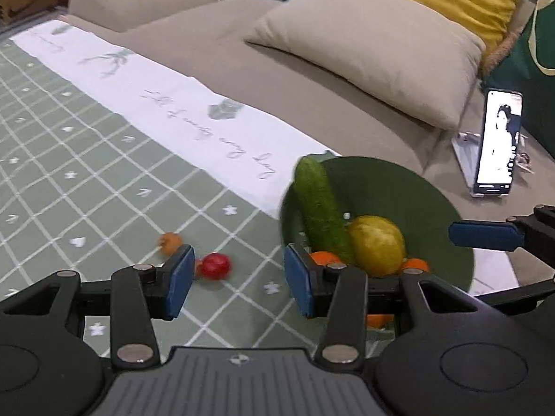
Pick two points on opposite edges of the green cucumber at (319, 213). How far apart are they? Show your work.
Actual span ≈ 3.3 cm
Edge pixels: (303, 219), (337, 207)
Span in pixels = √((337 − 303)² + (219 − 207)²) = 36 px
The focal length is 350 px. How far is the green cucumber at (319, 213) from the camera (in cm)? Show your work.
Depth = focal length × actual span / span in pixels = 350 × 3.3 / 36 = 32.1 cm
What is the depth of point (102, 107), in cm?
52.1
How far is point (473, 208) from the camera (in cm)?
41.6
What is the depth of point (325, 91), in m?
0.580
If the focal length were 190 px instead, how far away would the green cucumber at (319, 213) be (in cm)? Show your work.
Depth = focal length × actual span / span in pixels = 190 × 3.3 / 36 = 17.4 cm
